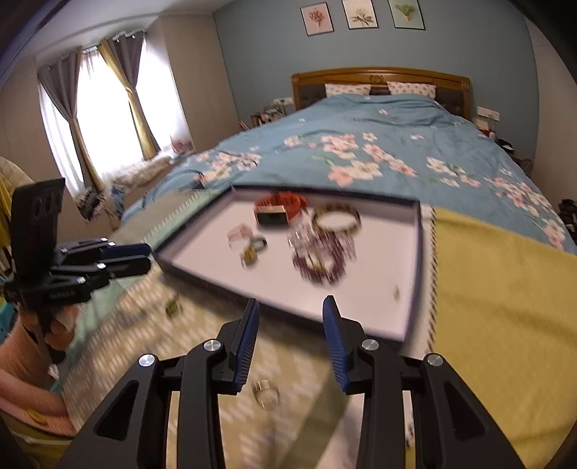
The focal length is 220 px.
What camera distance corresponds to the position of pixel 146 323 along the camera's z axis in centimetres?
20.2

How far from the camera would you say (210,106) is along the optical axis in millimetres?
2141

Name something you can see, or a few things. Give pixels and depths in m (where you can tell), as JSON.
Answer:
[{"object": "tray", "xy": [379, 274], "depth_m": 0.201}, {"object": "yellow cloth panel", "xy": [498, 307]}, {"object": "silvery ring", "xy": [266, 393]}]

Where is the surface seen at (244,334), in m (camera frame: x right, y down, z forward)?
(-0.019, 0.036, 0.088)

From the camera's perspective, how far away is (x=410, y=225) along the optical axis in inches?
9.63

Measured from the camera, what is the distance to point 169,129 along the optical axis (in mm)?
2132

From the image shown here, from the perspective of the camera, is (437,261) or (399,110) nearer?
(437,261)

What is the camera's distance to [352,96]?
1516 mm

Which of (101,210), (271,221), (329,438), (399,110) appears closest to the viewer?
(329,438)

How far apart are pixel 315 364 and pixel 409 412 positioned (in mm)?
82

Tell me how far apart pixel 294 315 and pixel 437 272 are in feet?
0.489

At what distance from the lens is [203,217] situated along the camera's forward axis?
1.058 ft

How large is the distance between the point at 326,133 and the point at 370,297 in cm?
78.1

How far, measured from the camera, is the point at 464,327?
13.7cm

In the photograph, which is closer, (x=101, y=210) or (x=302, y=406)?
(x=302, y=406)

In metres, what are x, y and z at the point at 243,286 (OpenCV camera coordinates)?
(-0.047, 0.038, 0.221)

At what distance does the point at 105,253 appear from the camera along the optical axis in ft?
0.575

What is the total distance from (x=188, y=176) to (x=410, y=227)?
2.906 ft
